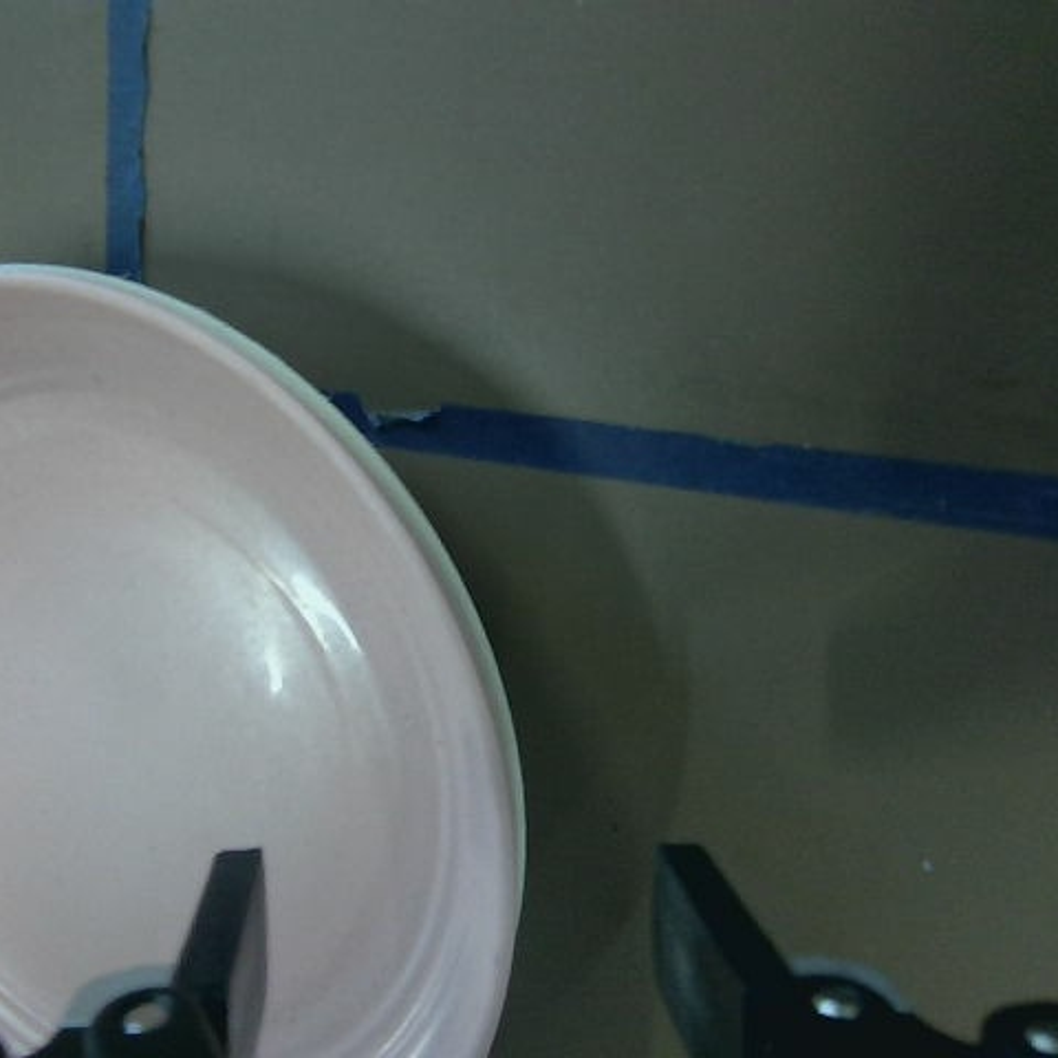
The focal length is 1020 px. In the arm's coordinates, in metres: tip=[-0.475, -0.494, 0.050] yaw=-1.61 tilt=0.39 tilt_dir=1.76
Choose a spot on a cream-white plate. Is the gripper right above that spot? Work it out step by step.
Cream-white plate: at (78, 616)
Going straight down, the gripper lands at: (503, 817)
Gap right in the image ≈ -0.107 m
Gap up in the image ≈ 0.023 m
Image right, in the arm's axes = (cos(yaw), sin(yaw)) = (cos(-1.61), sin(-1.61)) = (-0.039, -0.999)
Image up, in the arm's axes = (-sin(yaw), cos(yaw)) = (0.999, -0.039)
Move = gap right · image right + gap up · image up = -0.107 · (-0.039, -0.999) + 0.023 · (0.999, -0.039) = (0.027, 0.106) m
Goal = tip + move = (-0.475, -0.494) + (0.027, 0.106) = (-0.448, -0.388) m
Distance to move = √(0.027² + 0.106²) = 0.109 m
Lined up (within 0.02 m)? 0.109 ≥ 0.02, so no
